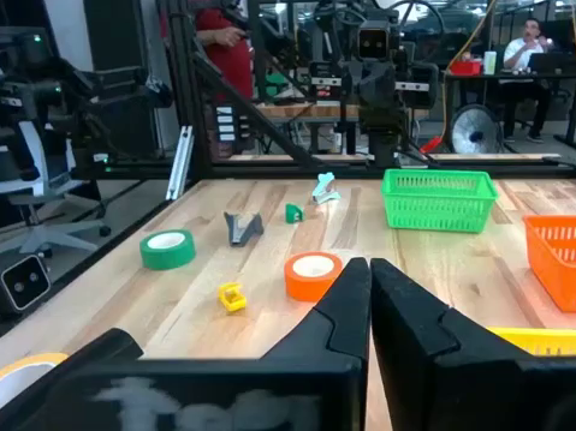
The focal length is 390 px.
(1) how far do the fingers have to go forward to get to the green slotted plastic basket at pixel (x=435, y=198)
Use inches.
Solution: 15.3 inches
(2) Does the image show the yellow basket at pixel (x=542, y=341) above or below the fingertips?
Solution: below
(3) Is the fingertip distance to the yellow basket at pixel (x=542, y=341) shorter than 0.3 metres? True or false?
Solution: true
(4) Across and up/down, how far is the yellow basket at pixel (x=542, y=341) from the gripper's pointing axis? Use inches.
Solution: right by 4.8 inches; down by 4.4 inches
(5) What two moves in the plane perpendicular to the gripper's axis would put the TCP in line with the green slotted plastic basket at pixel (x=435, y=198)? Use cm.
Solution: right by 11.4 centimetres; down by 10.3 centimetres
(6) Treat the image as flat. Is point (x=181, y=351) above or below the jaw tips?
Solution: below
